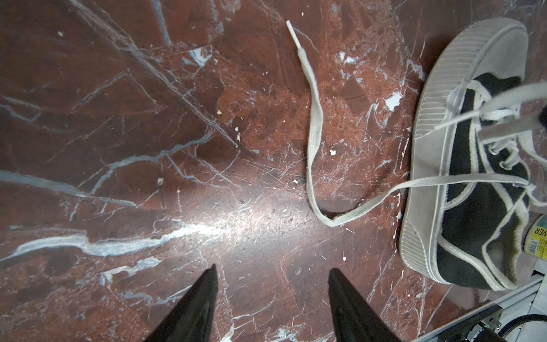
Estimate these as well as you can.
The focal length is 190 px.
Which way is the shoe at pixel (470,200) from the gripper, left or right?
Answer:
Hmm, right.
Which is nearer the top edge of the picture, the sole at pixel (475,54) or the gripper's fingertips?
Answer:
The sole at pixel (475,54) is closer to the top edge than the gripper's fingertips.
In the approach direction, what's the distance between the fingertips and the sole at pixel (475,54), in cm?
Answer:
12.2 centimeters more.
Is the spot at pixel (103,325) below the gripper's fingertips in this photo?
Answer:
Yes.
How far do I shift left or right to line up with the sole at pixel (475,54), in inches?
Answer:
6.9 inches to the right or so.
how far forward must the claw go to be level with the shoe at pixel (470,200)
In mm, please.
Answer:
77 millimeters ahead.
